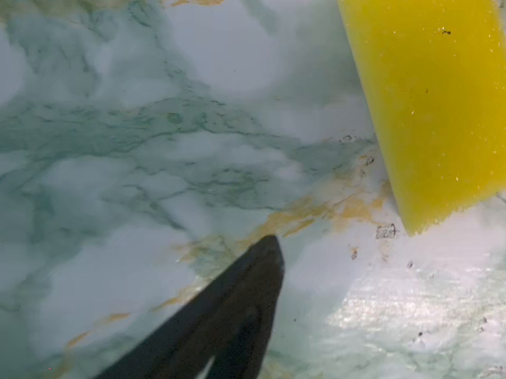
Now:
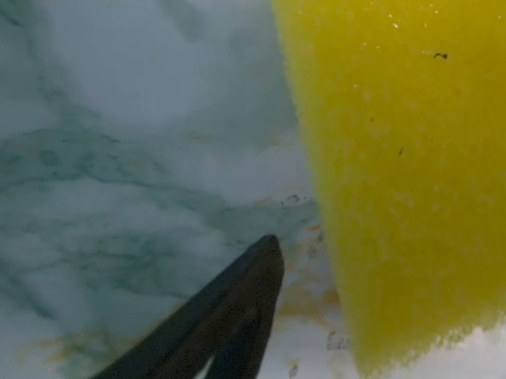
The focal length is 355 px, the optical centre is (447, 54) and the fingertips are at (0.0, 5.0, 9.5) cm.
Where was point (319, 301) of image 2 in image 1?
[368, 205]
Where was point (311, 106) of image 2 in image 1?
[369, 65]
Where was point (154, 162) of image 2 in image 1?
[250, 117]
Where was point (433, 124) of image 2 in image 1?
[445, 76]
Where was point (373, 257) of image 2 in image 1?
[414, 157]
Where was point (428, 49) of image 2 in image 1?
[438, 28]
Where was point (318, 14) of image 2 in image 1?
[370, 9]
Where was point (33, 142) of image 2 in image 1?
[162, 107]
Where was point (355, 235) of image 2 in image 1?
[401, 145]
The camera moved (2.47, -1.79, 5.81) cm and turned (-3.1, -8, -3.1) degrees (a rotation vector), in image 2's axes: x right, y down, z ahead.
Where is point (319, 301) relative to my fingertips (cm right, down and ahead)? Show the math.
In image 1: (368, 205)
Lens distortion: small
With the camera's turn undone = (368, 205) rotated by (3.1, 8, 3.1) degrees = (413, 177)
Shift in y = 177 - 301 = -124 px
Pixels from centre = 177 - 54 = 123 px
Depth = (focal length × move down - pixels from centre × move ahead) / shift = (355 × (-1.79) - 123 × 5.81) / (-124) = (-635.45 - 714.63) / (-124) = -1350.08 / (-124) = 10.9 cm
Right of the camera ≈ -4.0 cm
Down from the camera ≈ 7.1 cm
Offset = (right, down, depth) - fingertips = (-4.0, 7.1, 10.9) - (0.0, 5.0, 9.5) = (-4.0, 2.1, 1.4) cm
Between the fingers? no
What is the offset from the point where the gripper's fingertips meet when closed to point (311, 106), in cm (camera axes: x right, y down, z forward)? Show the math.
In image 1: (369, 65)
Lens distortion: small
With the camera's turn undone = (369, 65) rotated by (3.1, 8, 3.1) degrees = (420, 43)
Shift in x = 420 - 311 = 109 px
Pixels from centre = 420 - 447 = -27 px
Depth = (focal length × move right - pixels from centre × move ahead) / shift = (355 × 2.47 - (-27) × 5.81) / 109 = (876.85 - (-156.87)) / 109 = 1033.72 / 109 = 9.5 cm
Right of the camera = (x - centre x) × depth / focal length = (311 - 447) × 9.5 / 355 = -3.6 cm
Down from the camera = (y - centre y) × depth / focal length = (106 - 54) × 9.5 / 355 = 1.4 cm
Offset = (right, down, depth) - fingertips = (-3.6, 1.4, 9.5) - (0.0, 5.0, 9.5) = (-3.6, -3.6, 0.0) cm
Between the fingers? no
